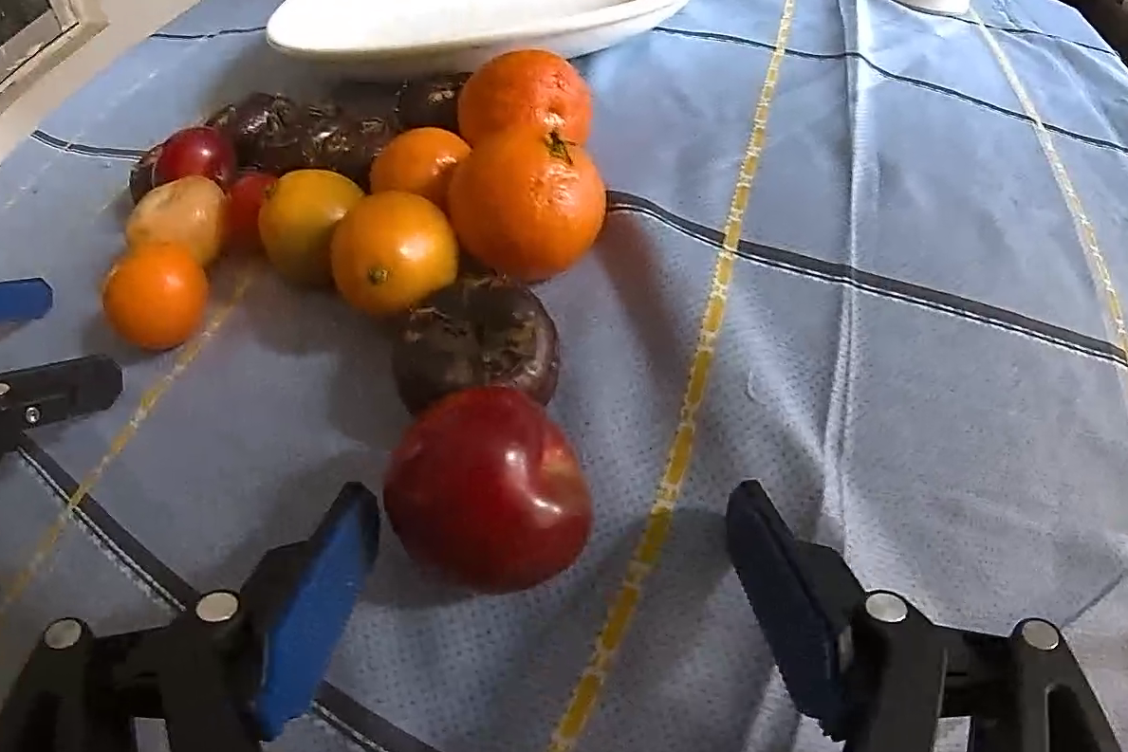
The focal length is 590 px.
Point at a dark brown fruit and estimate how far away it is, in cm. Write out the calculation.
Pixel: (485, 332)
Opposite edges: (394, 348), (557, 336)
Apparent size = √((557 − 394)² + (348 − 336)²) = 163 px
True size ≈ 4.0 cm
Depth = focal length × true size ÷ apparent size = 590 × 4.0 ÷ 163 = 14.5 cm
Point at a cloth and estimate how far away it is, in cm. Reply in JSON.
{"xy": [990, 345], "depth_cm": 14.2}
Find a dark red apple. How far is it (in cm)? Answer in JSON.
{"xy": [485, 495], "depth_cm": 9.7}
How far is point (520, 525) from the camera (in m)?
0.096
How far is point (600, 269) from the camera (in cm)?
17.4
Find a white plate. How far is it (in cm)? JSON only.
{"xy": [443, 3], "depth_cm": 33.0}
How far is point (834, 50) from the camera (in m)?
0.264
